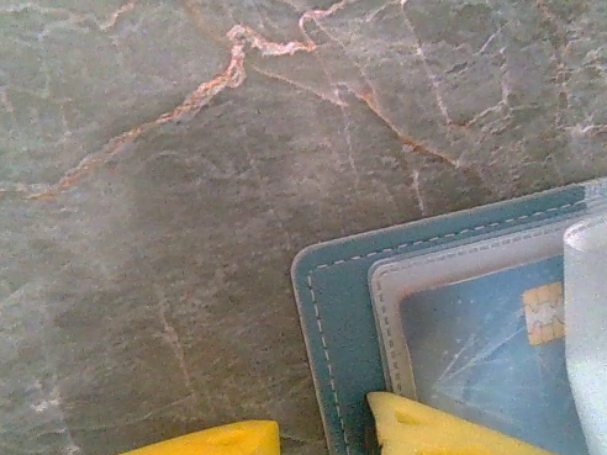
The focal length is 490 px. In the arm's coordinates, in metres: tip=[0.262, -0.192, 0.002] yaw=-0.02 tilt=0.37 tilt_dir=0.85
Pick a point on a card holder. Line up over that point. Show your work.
Card holder: pixel (333, 315)
Going straight down, the gripper lands at: (314, 419)
Error right in the image ≈ 0.005 m
Error up in the image ≈ 0.020 m
Image right, in the arm's axes = (cos(yaw), sin(yaw)) = (cos(-0.02), sin(-0.02)) = (1.000, -0.020)
Image up, in the arm's axes = (-sin(yaw), cos(yaw)) = (0.020, 1.000)
Move = error right × image right + error up × image up = 0.005 × (1.000, -0.020) + 0.020 × (0.020, 1.000) = (0.005, 0.020) m
New position = tip + move = (0.262, -0.192) + (0.005, 0.020) = (0.267, -0.172) m
Distance to move = √(0.005² + 0.020²) = 0.021 m
Already lined up (within 0.02 m)? 0.021 ≥ 0.02, so no
